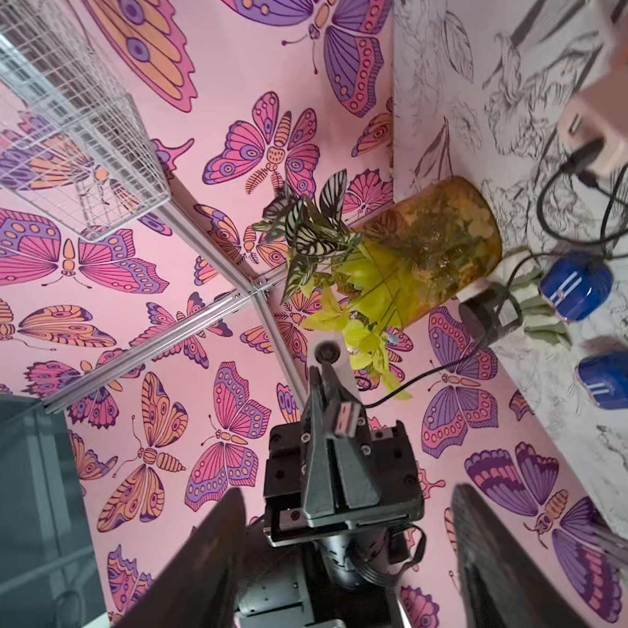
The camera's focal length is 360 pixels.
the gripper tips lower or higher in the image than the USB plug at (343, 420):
Lower.
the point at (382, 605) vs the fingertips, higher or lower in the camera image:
Lower.
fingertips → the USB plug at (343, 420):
0.09 m.
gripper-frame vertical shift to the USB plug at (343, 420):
Down: 0.04 m.
